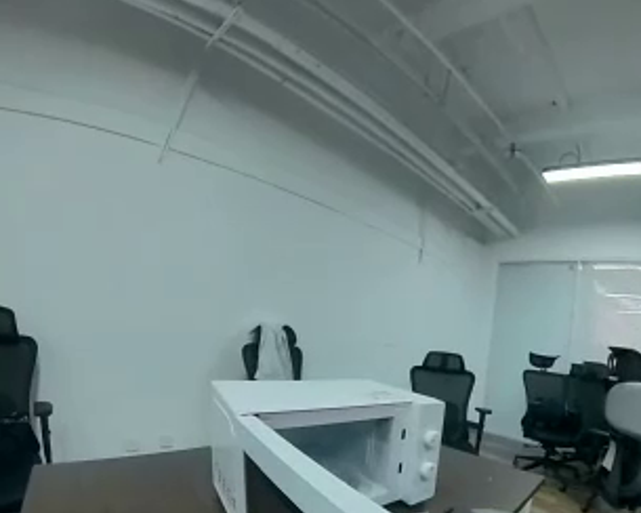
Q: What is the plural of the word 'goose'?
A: The plural of 'goose' is 'geese'.
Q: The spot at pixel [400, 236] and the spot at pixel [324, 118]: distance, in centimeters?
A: My estimate is 130 cm.
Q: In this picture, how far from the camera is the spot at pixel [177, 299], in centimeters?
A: 206 cm from the camera.
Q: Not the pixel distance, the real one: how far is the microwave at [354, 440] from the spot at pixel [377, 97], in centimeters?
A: They're about 299 cm apart.
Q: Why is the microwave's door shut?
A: The microwave's door isn't shut; it is open.
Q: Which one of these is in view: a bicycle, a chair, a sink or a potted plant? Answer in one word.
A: Chair
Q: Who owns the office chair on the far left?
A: Can't tell from the photo.
